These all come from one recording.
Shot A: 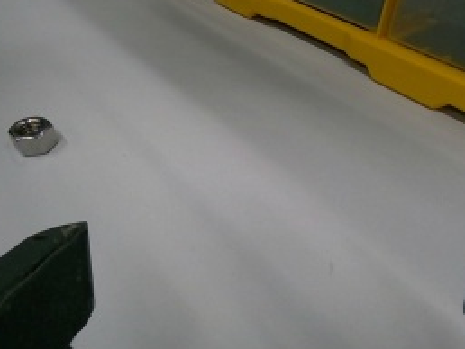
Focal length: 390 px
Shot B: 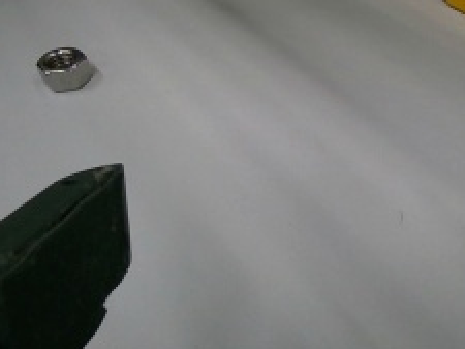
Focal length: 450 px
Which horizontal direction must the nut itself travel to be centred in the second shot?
right
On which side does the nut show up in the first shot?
left
